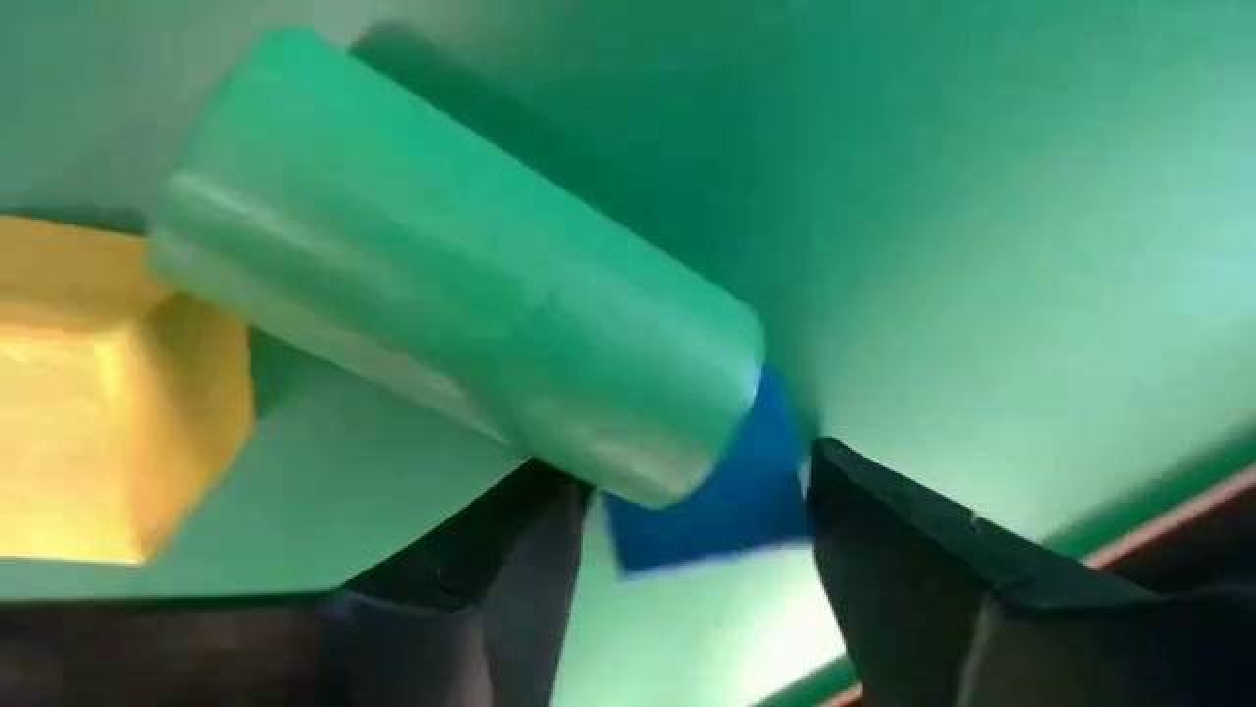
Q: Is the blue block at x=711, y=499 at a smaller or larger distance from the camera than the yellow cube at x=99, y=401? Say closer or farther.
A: Farther
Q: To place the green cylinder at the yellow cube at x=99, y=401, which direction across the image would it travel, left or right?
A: Left
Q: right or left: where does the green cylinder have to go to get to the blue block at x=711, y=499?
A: Right
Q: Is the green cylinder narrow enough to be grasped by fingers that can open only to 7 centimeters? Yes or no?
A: Yes
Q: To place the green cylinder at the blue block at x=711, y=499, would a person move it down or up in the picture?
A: Down
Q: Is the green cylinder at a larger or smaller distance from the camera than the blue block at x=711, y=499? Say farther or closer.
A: Closer
